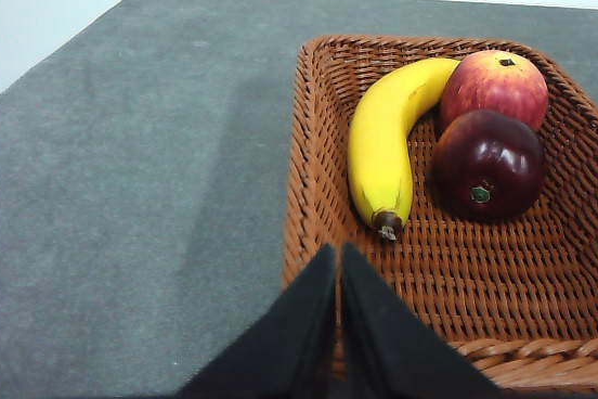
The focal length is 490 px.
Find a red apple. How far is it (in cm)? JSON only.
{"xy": [495, 79], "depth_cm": 31.6}
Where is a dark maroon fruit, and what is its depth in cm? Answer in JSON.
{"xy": [488, 168], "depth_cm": 27.0}
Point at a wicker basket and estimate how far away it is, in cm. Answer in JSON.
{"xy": [555, 296], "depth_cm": 25.2}
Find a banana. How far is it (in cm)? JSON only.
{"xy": [389, 108], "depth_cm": 31.9}
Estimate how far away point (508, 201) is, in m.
0.273
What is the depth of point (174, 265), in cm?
26.5
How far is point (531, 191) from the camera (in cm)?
27.2
